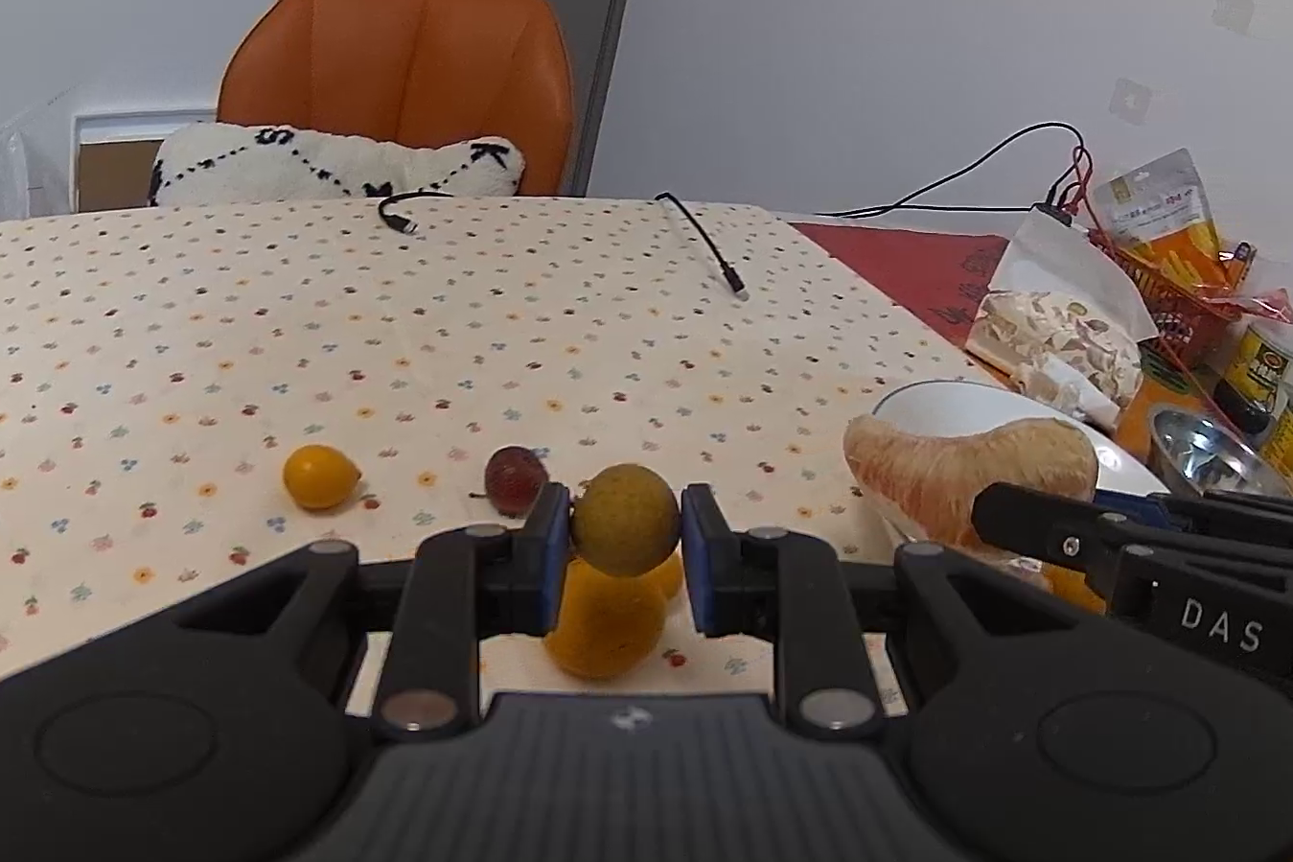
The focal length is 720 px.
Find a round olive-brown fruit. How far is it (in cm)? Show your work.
Pixel: (625, 517)
Edges: (625, 464), (625, 577)
Apparent size = 577 - 464 = 113 px
Physical size ≈ 2.4 cm
Distance from the camera = focal length * physical size / apparent size = 720 * 2.4 / 113 = 15.3 cm
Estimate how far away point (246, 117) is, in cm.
78.1
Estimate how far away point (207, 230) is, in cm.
41.1
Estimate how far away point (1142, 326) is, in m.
0.416
